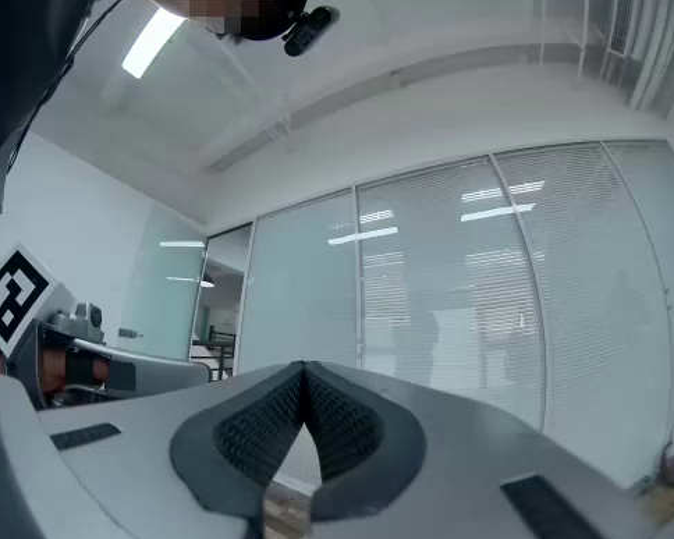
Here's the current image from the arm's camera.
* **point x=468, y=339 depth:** 1.06 metres
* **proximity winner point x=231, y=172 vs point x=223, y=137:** Point x=223, y=137
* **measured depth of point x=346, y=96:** 1.82 metres
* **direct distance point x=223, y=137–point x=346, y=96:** 1.50 metres
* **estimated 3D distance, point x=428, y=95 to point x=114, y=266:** 3.34 metres
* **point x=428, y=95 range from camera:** 1.55 metres
